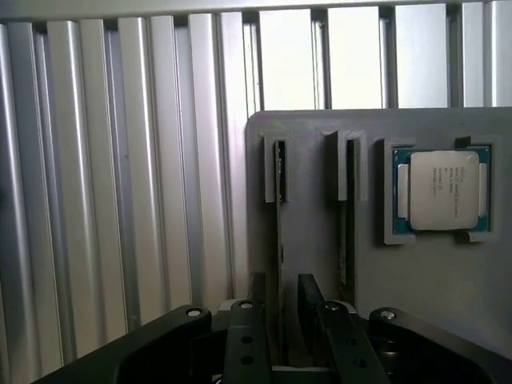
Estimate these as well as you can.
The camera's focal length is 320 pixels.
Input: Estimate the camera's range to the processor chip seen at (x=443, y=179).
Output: around 16.5 centimetres
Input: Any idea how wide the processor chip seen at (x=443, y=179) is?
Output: around 3.8 centimetres
